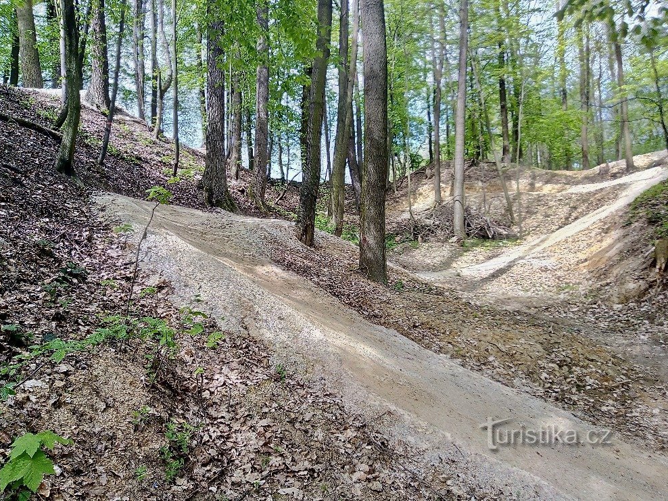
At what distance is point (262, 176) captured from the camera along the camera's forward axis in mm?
13812

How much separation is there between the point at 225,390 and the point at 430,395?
100 inches

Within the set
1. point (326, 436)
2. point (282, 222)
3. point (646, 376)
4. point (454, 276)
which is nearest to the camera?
point (326, 436)

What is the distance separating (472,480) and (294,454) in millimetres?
1705

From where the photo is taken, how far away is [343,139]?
1320 cm

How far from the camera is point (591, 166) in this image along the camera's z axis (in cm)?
3799

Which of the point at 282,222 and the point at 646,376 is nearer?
the point at 646,376

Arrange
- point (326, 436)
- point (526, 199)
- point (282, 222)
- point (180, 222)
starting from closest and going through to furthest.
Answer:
point (326, 436) → point (180, 222) → point (282, 222) → point (526, 199)

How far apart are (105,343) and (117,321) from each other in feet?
1.32

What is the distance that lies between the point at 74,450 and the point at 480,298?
9.28 m

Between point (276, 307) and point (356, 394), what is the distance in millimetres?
1782

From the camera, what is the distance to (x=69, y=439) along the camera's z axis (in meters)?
2.78

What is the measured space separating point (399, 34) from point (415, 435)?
18669mm

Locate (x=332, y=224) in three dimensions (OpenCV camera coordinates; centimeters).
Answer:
(-6, -89, 1372)

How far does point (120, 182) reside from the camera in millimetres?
9662

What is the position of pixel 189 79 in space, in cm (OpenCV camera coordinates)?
(-630, -747, 1724)

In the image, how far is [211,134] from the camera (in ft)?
33.5

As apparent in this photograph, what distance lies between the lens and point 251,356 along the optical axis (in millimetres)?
4544

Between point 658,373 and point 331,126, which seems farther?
point 331,126

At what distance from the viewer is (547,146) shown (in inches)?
1201

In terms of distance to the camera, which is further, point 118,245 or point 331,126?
point 331,126

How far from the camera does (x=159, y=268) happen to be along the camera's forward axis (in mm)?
5535

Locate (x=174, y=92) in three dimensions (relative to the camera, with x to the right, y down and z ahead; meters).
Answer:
(-4.16, -4.13, 10.31)
